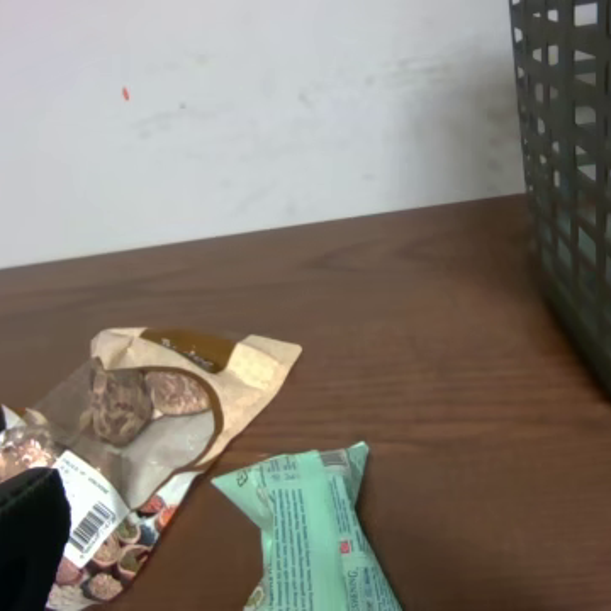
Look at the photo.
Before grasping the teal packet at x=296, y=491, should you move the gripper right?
No.

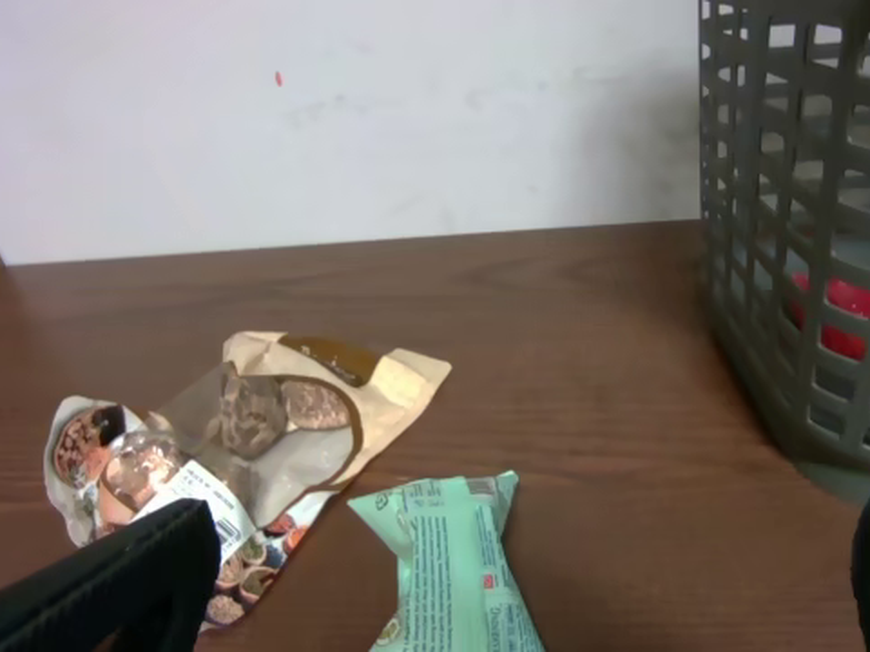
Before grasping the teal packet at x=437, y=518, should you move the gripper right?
No.

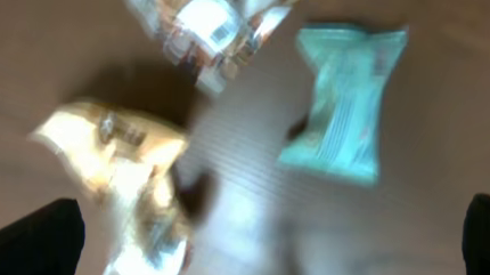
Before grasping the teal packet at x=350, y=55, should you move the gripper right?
Yes.

